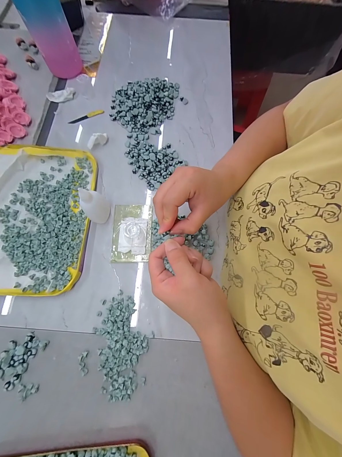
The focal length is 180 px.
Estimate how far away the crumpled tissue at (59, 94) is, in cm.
42.1
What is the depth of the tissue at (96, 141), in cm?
37.9
